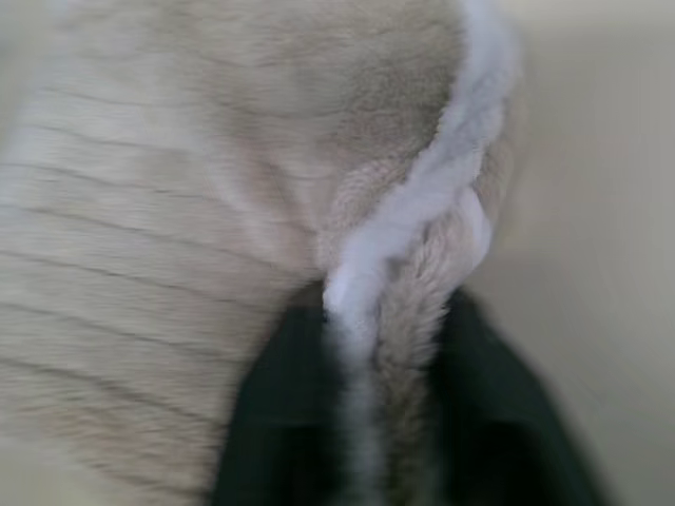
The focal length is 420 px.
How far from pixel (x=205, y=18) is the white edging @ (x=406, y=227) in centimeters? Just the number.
8.1

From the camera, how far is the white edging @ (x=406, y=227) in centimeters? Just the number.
7.6

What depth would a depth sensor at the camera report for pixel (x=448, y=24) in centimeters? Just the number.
9.7

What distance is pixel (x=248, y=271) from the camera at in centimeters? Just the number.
9.7

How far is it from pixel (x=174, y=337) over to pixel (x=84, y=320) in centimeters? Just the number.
2.3

